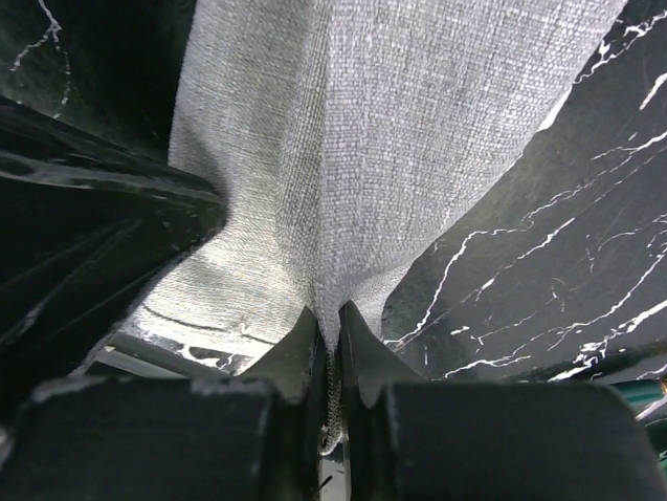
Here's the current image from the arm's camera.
Relative to pixel column 18, row 353, pixel column 151, row 153 is further back by 2 inches.
Relative to pixel column 84, row 79, pixel column 546, row 375 is further back by 4 inches.
Relative to pixel column 436, row 71, pixel column 161, row 301 is further back by 2 inches.
The depth of pixel column 458, row 57 is 4 inches.
